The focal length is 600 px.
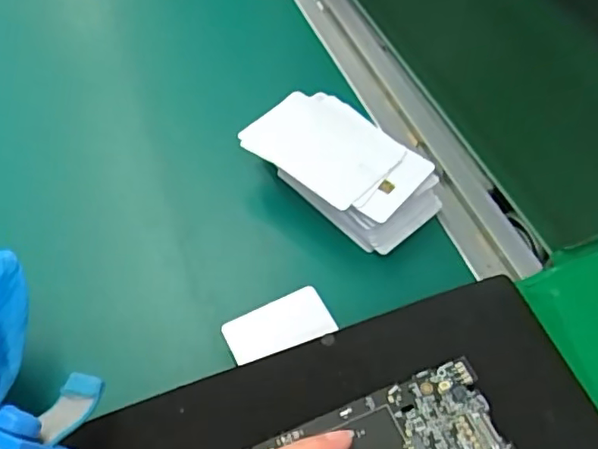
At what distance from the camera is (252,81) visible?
0.595 meters

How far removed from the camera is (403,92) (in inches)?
17.34

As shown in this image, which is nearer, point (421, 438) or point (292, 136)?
point (421, 438)

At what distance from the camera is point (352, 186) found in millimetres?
334

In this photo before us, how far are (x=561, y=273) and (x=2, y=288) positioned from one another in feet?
0.924

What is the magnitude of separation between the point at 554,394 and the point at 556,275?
0.079m

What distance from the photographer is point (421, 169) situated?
13.48 inches

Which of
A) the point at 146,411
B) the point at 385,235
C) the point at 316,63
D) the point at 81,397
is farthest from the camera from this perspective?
the point at 316,63

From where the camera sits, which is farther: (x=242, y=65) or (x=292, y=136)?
(x=242, y=65)

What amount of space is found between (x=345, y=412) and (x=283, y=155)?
0.154 metres

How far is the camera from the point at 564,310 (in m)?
0.316

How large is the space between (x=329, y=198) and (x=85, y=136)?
1.566 ft

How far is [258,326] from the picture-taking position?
1.040 ft

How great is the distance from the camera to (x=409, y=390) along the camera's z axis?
26.6cm

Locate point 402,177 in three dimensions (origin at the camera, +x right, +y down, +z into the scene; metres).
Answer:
(0.058, -0.027, 0.340)

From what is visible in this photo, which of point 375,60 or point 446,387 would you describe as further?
point 375,60

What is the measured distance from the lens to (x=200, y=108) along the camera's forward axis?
25.12 inches

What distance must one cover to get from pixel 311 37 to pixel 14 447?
1.354 ft

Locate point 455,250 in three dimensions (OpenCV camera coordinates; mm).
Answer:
(93, 16, 358)

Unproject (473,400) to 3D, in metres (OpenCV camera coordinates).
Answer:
(0.076, 0.077, 0.261)

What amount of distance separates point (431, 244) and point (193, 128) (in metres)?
0.369

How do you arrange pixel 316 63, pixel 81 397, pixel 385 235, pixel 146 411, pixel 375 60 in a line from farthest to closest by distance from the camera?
pixel 316 63 > pixel 375 60 > pixel 385 235 > pixel 146 411 > pixel 81 397

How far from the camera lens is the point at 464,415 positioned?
258mm
